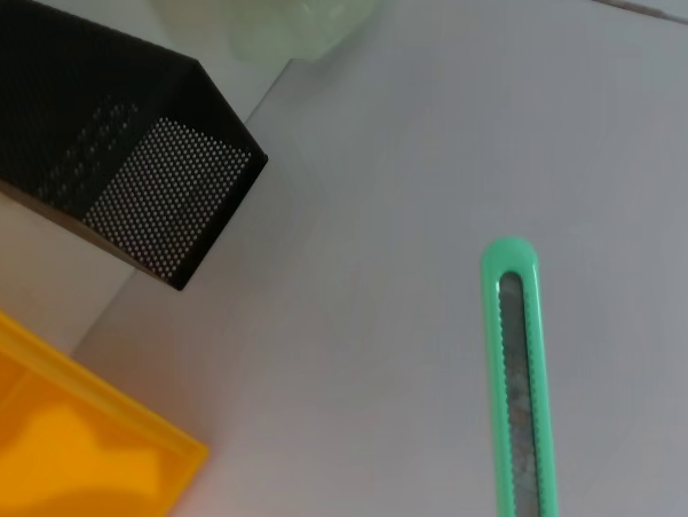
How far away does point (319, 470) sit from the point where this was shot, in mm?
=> Close to 354 millimeters.
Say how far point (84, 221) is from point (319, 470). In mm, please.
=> approx 185 millimeters
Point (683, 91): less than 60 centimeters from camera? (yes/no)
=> Yes.
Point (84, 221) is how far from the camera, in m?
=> It's roughly 0.236 meters from the lens.
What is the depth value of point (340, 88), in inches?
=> Around 18.2 inches.
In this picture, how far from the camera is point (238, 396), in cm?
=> Looks like 38.5 centimeters.
